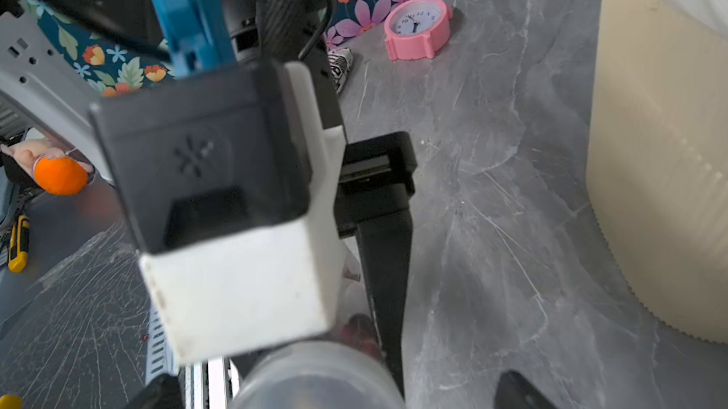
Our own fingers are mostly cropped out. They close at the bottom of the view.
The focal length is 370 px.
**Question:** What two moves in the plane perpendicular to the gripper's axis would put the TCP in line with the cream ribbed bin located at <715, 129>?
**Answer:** 0.181 m to the right, 0.031 m up.

